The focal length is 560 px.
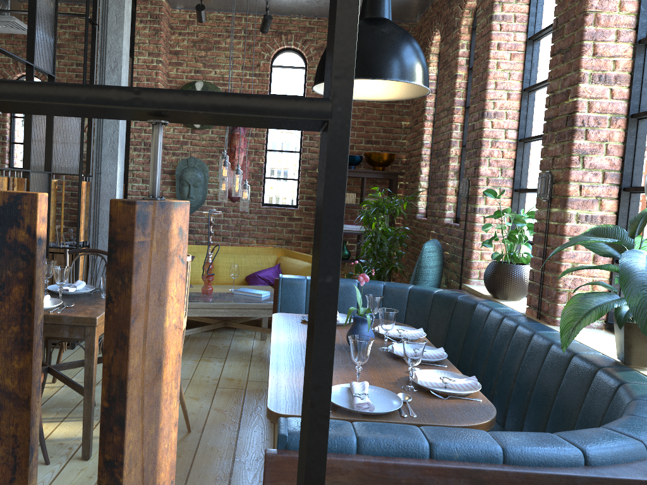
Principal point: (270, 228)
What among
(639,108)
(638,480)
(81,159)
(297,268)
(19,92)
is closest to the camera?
(19,92)

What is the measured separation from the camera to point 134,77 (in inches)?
228

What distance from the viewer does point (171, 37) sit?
241 inches

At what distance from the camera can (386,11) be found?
2.43 metres

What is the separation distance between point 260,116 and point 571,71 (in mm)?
2903

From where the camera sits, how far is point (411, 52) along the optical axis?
2309 mm

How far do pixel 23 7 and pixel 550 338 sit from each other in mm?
6149

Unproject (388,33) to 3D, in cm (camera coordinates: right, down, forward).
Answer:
(49, -81, 231)

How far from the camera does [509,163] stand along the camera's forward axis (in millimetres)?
3841

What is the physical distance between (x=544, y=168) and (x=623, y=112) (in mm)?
426

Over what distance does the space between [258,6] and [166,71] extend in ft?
3.93

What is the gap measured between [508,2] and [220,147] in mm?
3303

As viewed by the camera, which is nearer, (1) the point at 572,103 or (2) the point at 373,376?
(2) the point at 373,376

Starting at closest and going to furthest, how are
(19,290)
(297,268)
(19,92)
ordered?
1. (19,92)
2. (19,290)
3. (297,268)

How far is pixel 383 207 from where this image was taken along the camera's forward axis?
4.97 metres

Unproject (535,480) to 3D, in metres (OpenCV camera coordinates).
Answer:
(0.60, 0.57, 1.26)

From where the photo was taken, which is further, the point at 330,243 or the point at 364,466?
the point at 364,466

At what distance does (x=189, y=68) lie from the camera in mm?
6138

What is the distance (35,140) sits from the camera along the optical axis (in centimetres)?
446

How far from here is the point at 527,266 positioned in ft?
10.9

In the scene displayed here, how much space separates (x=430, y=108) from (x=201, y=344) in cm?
314

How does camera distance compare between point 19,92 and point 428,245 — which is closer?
point 19,92

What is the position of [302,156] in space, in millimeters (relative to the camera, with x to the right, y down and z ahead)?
(357, -791, 6177)
